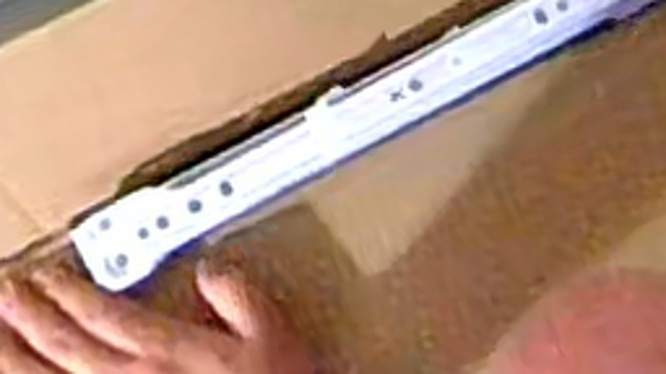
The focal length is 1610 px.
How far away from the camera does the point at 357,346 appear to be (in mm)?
766

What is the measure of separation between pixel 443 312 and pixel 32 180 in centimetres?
20.0

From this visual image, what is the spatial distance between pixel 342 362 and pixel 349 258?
0.049 m

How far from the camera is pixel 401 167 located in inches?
30.00

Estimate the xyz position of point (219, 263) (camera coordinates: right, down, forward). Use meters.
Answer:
(-0.051, 0.035, 0.745)

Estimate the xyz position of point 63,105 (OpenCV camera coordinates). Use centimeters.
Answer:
(-12.0, -3.7, 73.6)

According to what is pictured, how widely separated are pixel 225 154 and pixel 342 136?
5.4 cm

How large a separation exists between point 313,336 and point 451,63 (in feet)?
0.472

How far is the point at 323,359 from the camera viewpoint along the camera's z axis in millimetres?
762

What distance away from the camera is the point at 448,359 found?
2.549 feet

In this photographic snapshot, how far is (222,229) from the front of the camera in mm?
761

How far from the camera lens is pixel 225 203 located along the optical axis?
2.401 ft

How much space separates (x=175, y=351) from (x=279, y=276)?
0.058 metres

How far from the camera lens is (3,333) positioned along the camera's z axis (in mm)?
765

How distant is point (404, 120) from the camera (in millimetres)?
728

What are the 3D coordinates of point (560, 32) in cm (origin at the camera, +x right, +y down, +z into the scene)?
(10.2, -7.0, 72.0)

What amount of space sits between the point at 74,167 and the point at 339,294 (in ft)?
0.441

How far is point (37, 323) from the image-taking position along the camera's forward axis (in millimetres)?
758
